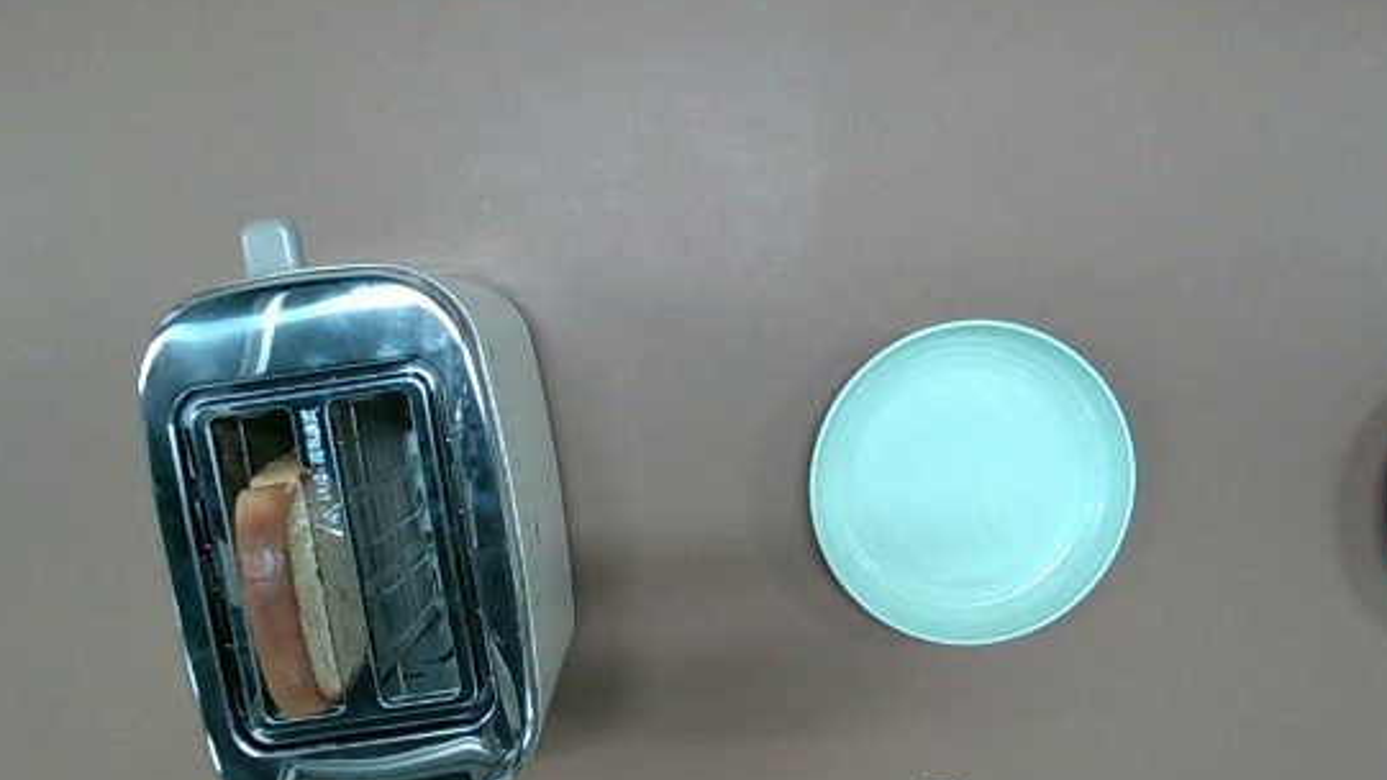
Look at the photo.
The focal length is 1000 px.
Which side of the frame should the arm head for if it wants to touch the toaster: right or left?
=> left
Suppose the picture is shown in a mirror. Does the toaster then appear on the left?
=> no
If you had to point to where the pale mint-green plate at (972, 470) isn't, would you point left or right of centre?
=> left
